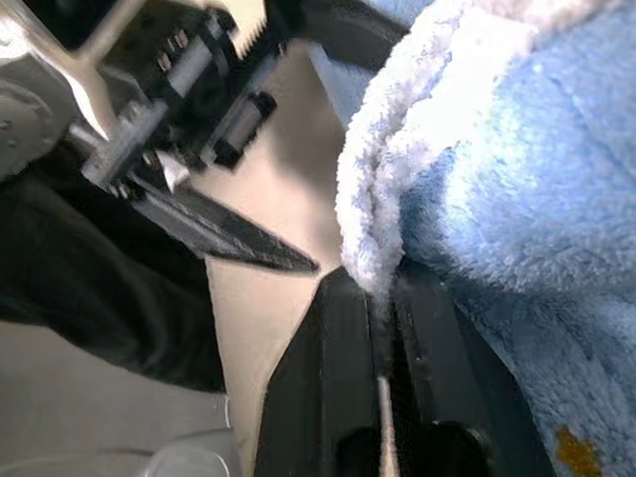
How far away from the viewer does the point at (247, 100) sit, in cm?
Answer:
Approximately 18.8 cm
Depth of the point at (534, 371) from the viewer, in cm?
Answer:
Approximately 9.3 cm
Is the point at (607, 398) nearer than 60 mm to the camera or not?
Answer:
No
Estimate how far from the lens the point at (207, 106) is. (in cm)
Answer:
Approximately 17.8 cm
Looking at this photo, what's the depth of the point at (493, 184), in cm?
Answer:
Approximately 7.4 cm
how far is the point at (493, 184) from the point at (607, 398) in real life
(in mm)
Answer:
Approximately 44 mm
